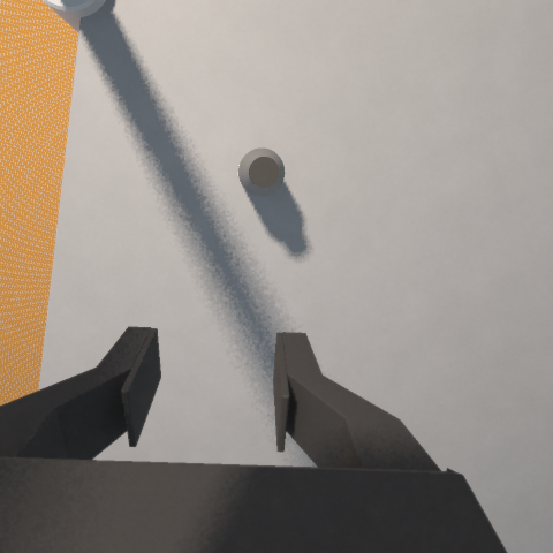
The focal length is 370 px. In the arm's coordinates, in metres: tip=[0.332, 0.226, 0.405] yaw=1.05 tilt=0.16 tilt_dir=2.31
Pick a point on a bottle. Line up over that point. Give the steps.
Bottle: pixel (262, 172)
Where the gripper would land: (231, 217)
Error right in the image ≈ 0.031 m
Error up in the image ≈ 0.059 m
Image right, in the arm's axes = (cos(yaw), sin(yaw)) = (cos(1.05), sin(1.05)) = (0.498, 0.867)
Image up, in the arm's axes = (-sin(yaw), cos(yaw)) = (-0.867, 0.498)
Move = error right * image right + error up * image up = 0.031 * (0.498, 0.867) + 0.059 * (-0.867, 0.498) = (-0.036, 0.056) m
Target = tip + move = (0.332, 0.226) + (-0.036, 0.056) = (0.296, 0.282) m
Distance to move = sqrt((-0.036)^2 + 0.056^2) = 0.067 m
Lined up before the move (within 0.02 m)? 0.067 >= 0.02, so no
